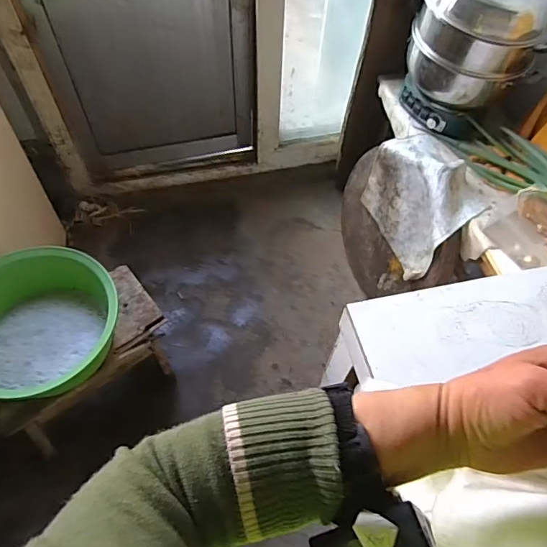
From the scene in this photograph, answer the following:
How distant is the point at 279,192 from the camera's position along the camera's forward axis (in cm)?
180.4

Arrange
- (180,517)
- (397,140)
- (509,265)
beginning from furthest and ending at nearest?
(397,140) > (509,265) > (180,517)

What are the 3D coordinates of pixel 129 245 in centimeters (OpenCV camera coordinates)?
(-51.8, -9.1, 168.6)

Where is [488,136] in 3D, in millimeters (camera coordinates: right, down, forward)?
(609, -376, 1312)

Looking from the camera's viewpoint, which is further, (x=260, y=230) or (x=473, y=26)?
(x=260, y=230)

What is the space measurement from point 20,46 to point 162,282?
0.755 meters

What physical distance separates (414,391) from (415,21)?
1.243 m

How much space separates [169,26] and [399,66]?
682 mm

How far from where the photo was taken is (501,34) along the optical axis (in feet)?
3.744

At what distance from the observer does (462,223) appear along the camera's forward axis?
3.927 feet

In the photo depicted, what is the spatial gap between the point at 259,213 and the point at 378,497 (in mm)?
1531

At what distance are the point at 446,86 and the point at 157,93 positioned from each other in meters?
0.901

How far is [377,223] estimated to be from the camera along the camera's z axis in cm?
144.6

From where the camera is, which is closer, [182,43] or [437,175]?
[437,175]

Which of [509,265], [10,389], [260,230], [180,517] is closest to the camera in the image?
[180,517]

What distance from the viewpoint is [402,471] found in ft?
0.901

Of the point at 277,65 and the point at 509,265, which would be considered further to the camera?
the point at 277,65

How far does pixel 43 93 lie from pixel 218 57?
528 mm

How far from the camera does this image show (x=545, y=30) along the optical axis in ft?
3.753

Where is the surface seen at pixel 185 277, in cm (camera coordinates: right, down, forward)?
(-29.8, 2.1, 158.3)

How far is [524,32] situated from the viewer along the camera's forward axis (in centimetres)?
113.7

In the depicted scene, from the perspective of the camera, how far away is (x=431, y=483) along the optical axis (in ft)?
1.604

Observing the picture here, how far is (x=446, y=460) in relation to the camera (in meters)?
0.277
